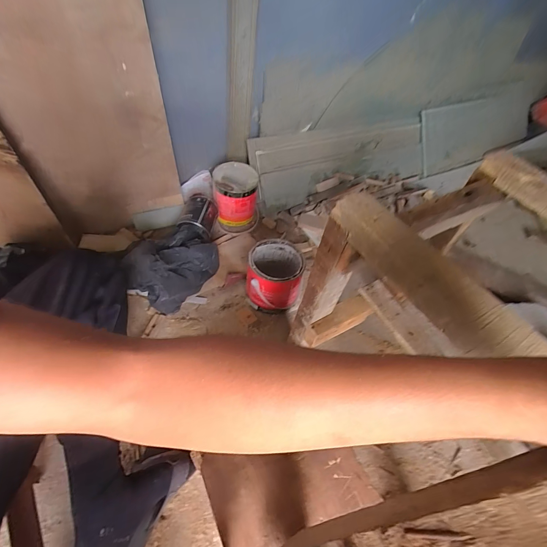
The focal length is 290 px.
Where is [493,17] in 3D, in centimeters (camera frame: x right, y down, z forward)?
(89.1, -103.8, 118.9)

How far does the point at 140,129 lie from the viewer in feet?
2.66

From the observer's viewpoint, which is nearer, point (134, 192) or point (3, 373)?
point (3, 373)

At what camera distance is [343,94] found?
113.0 cm

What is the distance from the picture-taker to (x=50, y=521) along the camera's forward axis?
1.797 ft

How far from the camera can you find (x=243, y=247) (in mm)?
986

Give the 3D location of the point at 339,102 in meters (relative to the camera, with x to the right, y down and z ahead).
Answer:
(0.256, -0.664, 1.137)

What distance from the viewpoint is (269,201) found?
109.2 cm

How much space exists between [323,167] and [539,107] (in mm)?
1655

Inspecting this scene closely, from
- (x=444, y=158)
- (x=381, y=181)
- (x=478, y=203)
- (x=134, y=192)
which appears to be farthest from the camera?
(x=444, y=158)

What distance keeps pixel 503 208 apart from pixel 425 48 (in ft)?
2.58

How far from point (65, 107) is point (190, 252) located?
1.458 ft

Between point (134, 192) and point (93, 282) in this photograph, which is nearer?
point (93, 282)

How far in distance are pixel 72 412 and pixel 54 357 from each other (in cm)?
3.6

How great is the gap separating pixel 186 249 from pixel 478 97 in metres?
1.61

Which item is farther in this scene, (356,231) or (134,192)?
(134,192)

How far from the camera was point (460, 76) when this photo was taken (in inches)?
52.20

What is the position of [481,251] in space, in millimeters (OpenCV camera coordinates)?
(804, -84, 1137)

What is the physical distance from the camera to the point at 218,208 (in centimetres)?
98.6

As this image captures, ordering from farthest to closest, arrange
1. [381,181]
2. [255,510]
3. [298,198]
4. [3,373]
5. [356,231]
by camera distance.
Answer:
[381,181] → [298,198] → [255,510] → [356,231] → [3,373]

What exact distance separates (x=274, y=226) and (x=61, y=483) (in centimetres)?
87.3

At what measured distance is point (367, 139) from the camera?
1256mm

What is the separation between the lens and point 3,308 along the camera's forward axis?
0.603 feet
